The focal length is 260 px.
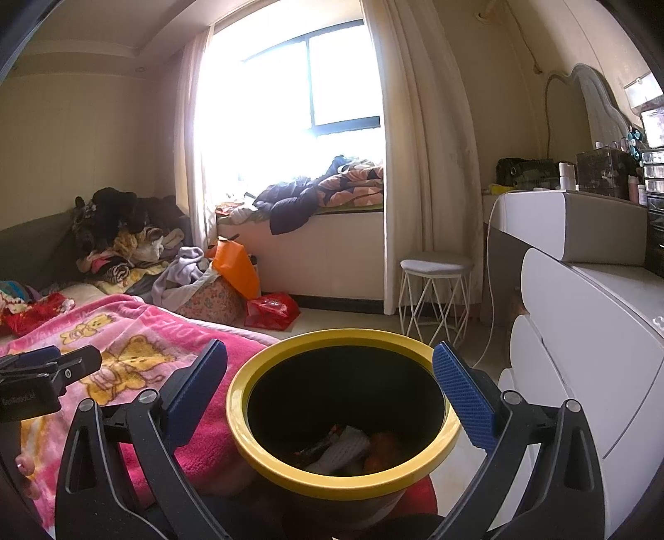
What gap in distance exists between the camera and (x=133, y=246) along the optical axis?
4.640 feet

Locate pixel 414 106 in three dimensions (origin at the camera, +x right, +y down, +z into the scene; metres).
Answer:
(0.444, -0.873, 1.081)

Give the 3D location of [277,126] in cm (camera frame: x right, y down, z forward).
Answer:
(-53.8, -148.9, 224.8)

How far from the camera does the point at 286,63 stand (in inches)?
78.95

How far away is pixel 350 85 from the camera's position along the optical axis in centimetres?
189.3

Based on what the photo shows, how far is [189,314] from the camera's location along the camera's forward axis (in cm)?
141.3

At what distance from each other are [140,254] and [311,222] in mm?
1293

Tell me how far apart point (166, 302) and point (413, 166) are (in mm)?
1656

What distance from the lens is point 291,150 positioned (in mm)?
2270

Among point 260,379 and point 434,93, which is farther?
point 434,93

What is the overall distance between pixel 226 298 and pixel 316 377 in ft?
4.50

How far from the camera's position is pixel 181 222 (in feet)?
5.94

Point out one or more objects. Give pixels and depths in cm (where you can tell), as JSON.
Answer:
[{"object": "white wire stool", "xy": [436, 287]}, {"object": "red bag", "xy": [272, 310], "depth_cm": 156.7}, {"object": "pink bear-print blanket", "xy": [125, 332], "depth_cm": 41.3}, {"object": "orange bag", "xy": [237, 262], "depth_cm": 160.1}]

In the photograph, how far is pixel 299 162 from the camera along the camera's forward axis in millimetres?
2269

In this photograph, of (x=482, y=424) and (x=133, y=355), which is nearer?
(x=482, y=424)

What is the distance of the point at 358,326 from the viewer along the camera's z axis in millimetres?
1495

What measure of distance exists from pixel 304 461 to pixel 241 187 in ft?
7.75

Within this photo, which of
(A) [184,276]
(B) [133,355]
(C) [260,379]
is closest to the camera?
(C) [260,379]
